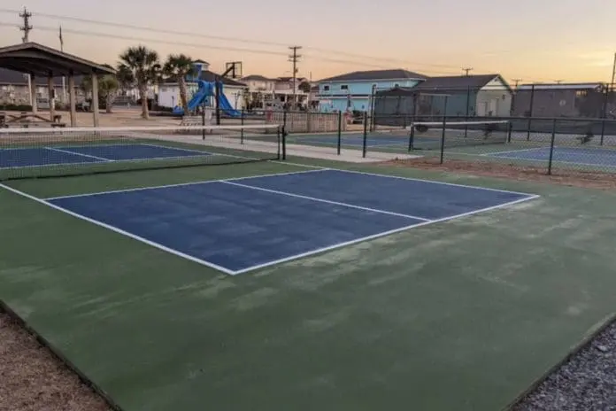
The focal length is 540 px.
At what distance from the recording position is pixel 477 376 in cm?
354

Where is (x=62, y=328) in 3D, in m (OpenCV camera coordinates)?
(-1.87, 0.93, 4.13)

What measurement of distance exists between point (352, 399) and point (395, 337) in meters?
1.01

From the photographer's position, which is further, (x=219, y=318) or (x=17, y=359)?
(x=219, y=318)

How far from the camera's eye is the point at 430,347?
397 centimetres

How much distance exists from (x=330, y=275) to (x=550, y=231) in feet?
12.7

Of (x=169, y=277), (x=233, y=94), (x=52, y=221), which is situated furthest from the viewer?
(x=233, y=94)

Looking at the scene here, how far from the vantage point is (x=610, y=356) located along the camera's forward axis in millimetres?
3959

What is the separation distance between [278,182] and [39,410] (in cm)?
902

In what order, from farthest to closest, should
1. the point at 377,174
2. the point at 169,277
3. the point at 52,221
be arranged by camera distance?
1. the point at 377,174
2. the point at 52,221
3. the point at 169,277

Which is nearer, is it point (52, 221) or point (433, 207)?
point (52, 221)

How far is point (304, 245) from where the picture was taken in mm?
6676

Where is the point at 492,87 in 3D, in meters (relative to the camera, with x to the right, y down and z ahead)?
(17.63, -11.29, 51.84)

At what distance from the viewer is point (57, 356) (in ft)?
12.2

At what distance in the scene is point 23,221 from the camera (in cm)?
768

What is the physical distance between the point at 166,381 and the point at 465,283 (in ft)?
10.5

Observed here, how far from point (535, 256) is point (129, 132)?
925 inches

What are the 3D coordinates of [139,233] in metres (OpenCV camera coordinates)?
(-2.20, 0.36, 7.07)

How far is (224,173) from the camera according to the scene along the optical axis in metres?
13.0

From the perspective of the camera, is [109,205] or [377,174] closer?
[109,205]

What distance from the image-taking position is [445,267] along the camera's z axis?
591 cm

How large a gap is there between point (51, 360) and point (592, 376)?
12.0ft

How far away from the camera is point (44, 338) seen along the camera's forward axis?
13.0ft
